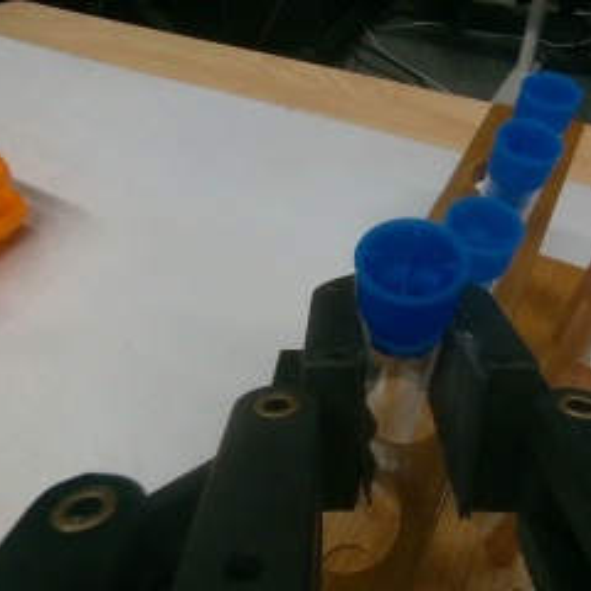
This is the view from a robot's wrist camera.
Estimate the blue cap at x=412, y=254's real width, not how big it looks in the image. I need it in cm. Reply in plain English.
For the blue cap at x=412, y=254, the width is 1.3 centimetres.
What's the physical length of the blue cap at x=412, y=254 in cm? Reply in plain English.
At full length, the blue cap at x=412, y=254 measures close to 1.9 centimetres.
